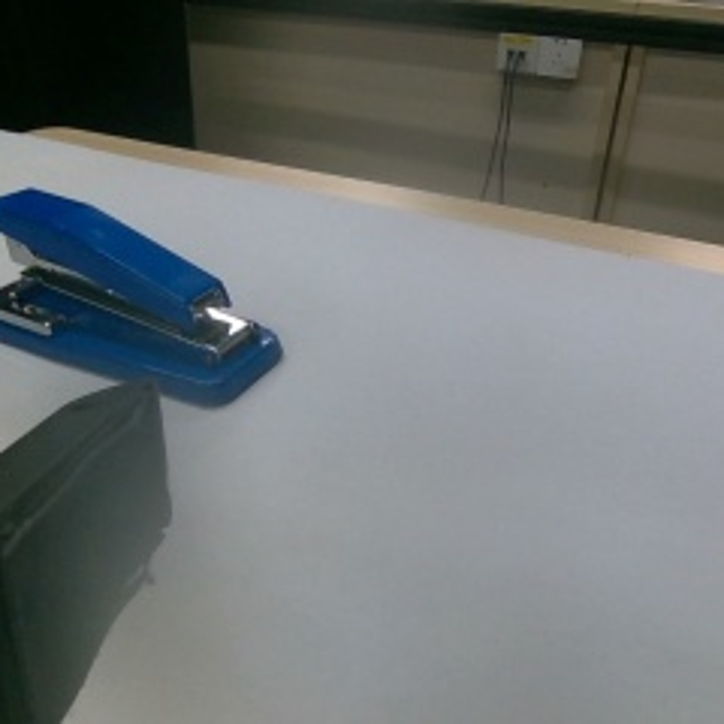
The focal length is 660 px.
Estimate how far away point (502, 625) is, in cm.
17.8
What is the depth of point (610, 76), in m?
1.34
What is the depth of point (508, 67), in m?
1.37
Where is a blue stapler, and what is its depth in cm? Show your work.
Position in the image: (110, 309)
Edge pixels: (103, 372), (147, 240)
Size in pixels = √((147 - 103)² + (372 - 240)²) = 139 px
Actual size ≈ 5.7 cm
Distance from the camera = focal length · actual size / size in pixels = 660 · 5.7 / 139 = 27.1 cm
